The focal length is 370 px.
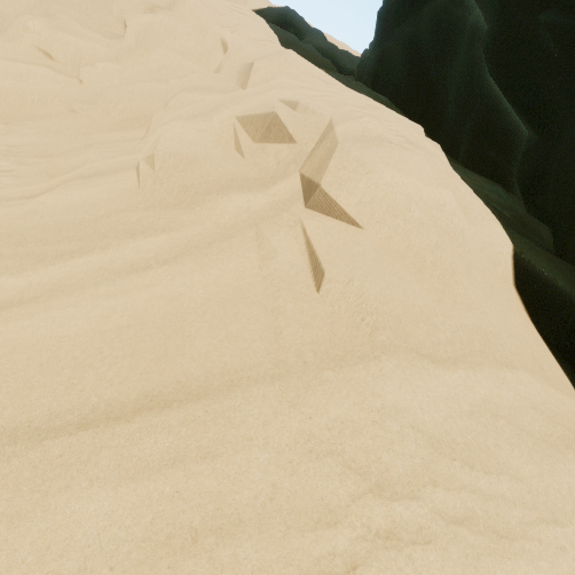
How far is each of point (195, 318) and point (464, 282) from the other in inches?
73.6

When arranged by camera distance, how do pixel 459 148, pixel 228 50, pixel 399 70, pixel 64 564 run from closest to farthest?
pixel 64 564
pixel 228 50
pixel 459 148
pixel 399 70

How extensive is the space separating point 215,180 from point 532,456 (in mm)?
2963

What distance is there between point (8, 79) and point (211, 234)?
5.41 m

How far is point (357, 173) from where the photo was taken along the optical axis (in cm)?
263

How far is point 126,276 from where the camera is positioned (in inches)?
107

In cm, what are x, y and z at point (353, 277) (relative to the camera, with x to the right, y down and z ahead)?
(38, -6, 217)

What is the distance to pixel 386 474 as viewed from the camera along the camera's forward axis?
5.19ft

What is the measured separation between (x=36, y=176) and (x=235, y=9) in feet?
19.7

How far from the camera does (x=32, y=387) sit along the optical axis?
202cm

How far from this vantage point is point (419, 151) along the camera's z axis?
316 cm

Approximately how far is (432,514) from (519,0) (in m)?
5.81

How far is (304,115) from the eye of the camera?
3.33m

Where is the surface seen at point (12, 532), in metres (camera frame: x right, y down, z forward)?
(-1.11, 0.98, 1.47)

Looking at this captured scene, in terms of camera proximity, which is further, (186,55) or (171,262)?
(186,55)

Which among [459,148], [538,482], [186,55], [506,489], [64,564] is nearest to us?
[64,564]

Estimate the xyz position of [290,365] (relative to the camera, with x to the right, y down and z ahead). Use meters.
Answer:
(0.01, 0.42, 1.99)

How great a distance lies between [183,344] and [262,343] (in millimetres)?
478

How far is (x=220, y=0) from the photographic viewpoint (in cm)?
788

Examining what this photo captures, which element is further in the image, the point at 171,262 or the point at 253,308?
the point at 171,262

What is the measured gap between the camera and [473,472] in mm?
1745

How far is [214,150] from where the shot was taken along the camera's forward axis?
3.54m

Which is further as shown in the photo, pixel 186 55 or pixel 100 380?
pixel 186 55
